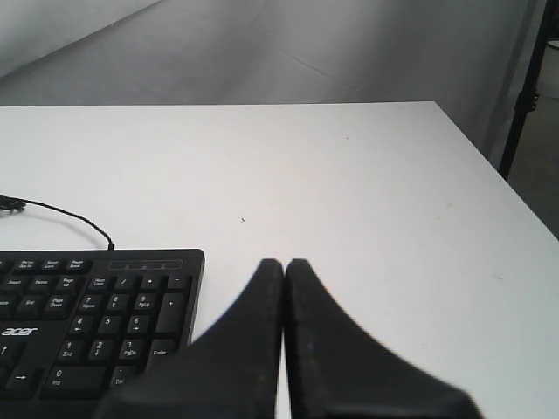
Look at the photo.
the keyboard at pixel (90, 319) distance from lens - 300 mm
lateral and vertical end effector move to the keyboard at pixel (90, 319) - 130 mm left / 114 mm down
